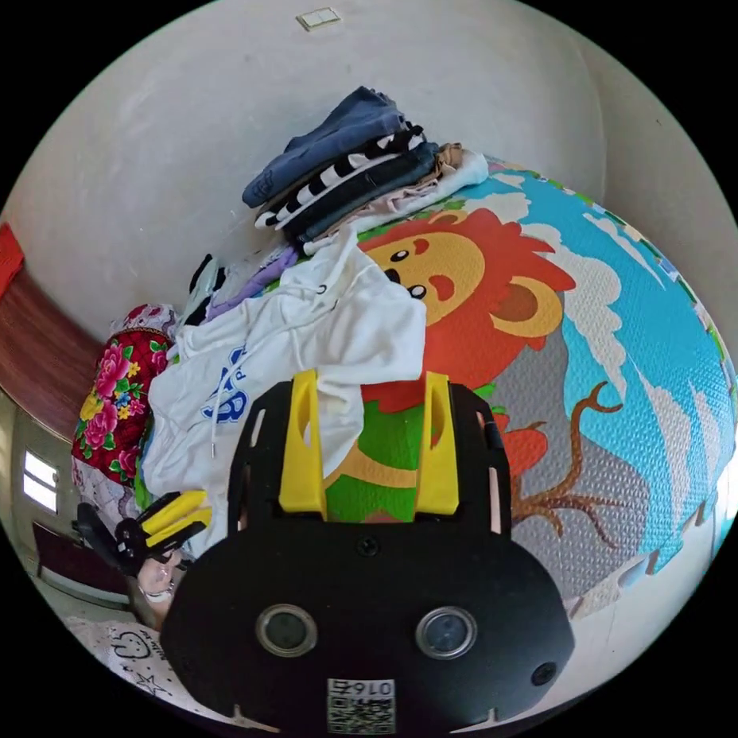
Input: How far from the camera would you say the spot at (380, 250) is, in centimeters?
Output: about 38.7 centimeters
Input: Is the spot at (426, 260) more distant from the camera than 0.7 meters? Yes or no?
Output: no
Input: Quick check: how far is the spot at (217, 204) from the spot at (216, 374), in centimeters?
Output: about 69.4 centimeters
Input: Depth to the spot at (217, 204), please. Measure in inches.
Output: about 23.4 inches
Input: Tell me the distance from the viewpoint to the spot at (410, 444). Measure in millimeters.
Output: about 192 millimeters
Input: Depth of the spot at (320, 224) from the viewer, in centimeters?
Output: about 46.2 centimeters
